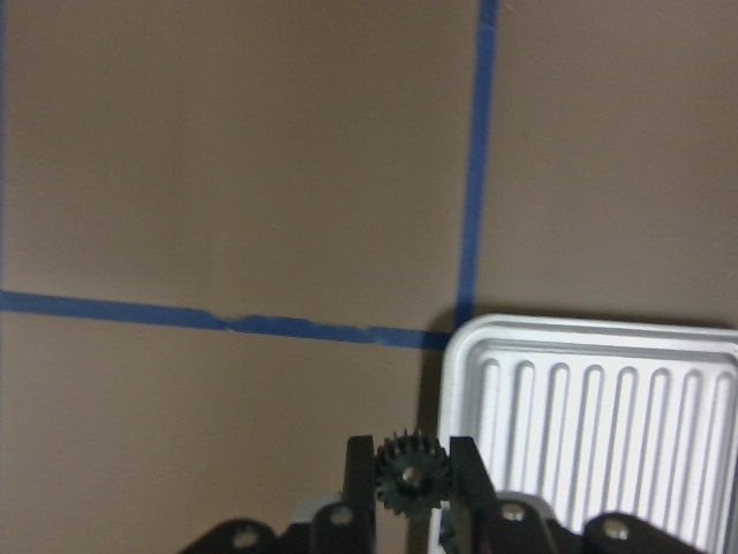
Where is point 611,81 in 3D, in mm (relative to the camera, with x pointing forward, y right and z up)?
(288, 129, 105)

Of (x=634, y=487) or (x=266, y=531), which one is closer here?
(x=266, y=531)

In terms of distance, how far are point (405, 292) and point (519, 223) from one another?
73 mm

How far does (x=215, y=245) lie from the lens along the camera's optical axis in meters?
0.27

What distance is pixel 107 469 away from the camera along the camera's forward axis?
0.28 metres

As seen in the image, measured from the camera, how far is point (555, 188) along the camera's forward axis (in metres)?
0.29

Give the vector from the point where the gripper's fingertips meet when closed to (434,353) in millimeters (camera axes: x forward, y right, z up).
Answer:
(133, 23, 16)

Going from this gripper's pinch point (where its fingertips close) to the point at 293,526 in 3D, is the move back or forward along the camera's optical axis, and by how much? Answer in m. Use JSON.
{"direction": "back", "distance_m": 0.052}

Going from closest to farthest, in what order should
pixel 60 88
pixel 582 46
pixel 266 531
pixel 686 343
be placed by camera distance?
1. pixel 266 531
2. pixel 60 88
3. pixel 582 46
4. pixel 686 343

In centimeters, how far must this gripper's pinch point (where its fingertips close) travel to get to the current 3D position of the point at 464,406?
14.4

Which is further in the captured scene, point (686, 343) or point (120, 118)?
point (686, 343)

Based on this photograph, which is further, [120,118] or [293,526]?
[120,118]

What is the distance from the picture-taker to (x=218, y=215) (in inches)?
10.73

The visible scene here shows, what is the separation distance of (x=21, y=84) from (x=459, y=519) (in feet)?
0.90

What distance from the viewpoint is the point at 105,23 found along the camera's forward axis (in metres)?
0.26

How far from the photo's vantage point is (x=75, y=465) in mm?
278

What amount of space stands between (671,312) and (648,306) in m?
0.01

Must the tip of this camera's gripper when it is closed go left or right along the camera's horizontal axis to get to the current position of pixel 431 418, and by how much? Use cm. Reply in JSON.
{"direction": "right", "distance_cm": 2.2}

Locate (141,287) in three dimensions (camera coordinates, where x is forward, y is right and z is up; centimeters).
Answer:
(27.2, -11.7, -0.6)

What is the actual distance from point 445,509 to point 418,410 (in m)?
0.18

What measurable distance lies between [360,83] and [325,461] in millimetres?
201

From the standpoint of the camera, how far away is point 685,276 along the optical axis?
1.001 ft

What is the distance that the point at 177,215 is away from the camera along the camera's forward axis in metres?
0.27

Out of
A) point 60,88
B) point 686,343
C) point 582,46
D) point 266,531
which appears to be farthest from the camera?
point 686,343

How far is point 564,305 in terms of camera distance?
0.30 metres

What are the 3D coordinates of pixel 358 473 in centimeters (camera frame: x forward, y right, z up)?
(13.1, -0.3, -4.8)

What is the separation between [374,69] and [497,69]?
0.213 feet
